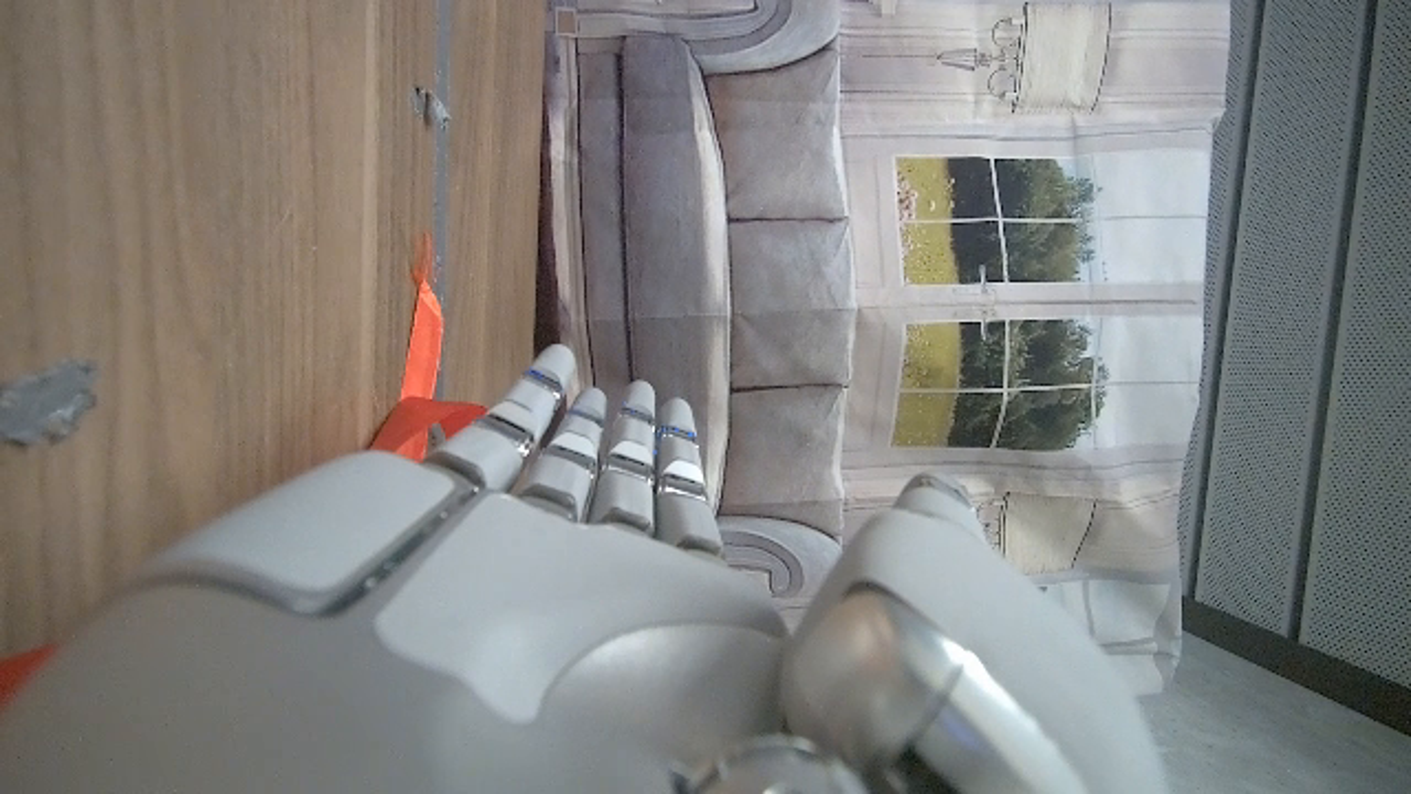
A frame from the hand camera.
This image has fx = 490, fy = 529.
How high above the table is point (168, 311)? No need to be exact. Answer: Its height is 0 centimeters.
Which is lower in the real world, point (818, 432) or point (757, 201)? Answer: Point (757, 201) is lower.
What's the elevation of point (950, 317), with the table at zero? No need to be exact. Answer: Its height is 50 centimeters.
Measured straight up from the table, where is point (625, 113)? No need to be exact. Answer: It's 10 centimeters up.
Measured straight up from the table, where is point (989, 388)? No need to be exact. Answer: Its height is 55 centimeters.
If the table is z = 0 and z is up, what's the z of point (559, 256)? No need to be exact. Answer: It's 3 centimeters up.
